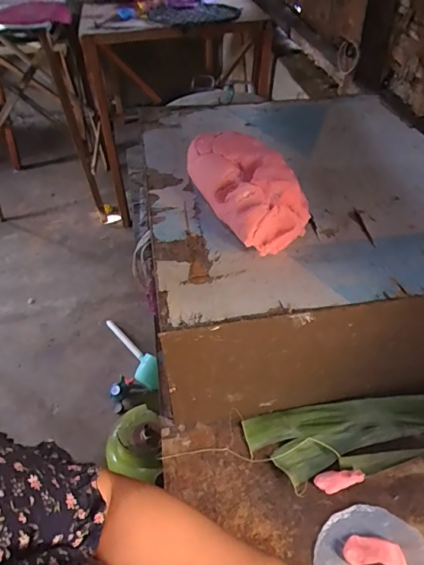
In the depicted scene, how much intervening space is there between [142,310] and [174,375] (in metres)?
1.406

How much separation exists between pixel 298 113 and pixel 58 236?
163.6 centimetres

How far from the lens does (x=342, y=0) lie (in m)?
1.370

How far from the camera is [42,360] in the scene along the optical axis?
5.317ft

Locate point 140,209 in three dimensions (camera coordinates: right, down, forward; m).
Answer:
(-0.268, -0.272, 1.531)

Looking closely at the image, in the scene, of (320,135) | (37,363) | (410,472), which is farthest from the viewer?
(37,363)

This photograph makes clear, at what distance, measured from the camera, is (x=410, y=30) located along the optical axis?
1.021 m

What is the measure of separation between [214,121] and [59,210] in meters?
1.832

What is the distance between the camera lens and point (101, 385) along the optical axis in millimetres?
1527

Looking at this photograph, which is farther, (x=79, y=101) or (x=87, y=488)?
(x=79, y=101)

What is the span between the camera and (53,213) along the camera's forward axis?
243.3cm

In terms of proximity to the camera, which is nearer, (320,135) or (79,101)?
(320,135)

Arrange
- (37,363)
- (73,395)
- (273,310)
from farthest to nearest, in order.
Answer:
(37,363) → (73,395) → (273,310)

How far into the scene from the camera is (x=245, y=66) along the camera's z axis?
69.95 inches

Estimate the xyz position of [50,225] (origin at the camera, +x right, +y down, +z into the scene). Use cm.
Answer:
(-85.2, -29.7, 214.6)

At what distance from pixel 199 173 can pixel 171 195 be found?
0.070 metres

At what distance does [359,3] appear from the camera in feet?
3.582

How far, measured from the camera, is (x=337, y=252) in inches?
21.44

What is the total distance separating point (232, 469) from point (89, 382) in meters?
1.100

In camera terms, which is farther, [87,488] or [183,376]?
[183,376]

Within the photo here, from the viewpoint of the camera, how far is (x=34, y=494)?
0.269m

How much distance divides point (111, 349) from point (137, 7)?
1.383 meters

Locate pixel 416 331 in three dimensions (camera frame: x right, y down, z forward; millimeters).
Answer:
(267, 64, 533)
